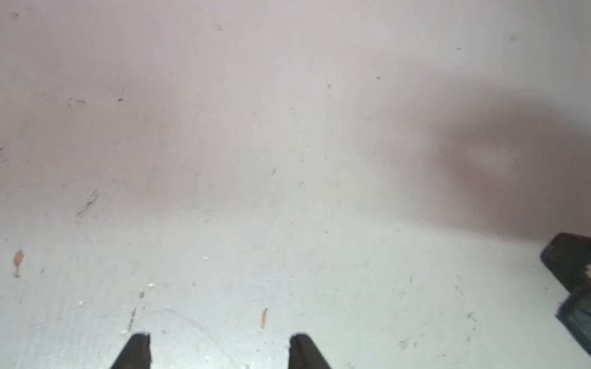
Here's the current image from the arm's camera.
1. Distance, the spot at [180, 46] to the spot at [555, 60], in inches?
My estimate is 11 in.
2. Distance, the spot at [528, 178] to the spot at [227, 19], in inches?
My estimate is 9 in.
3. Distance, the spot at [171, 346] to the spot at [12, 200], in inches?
My estimate is 4 in.
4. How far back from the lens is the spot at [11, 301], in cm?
14 cm.
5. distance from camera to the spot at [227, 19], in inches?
About 7 in from the camera.
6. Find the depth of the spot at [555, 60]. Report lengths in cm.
Its depth is about 32 cm.
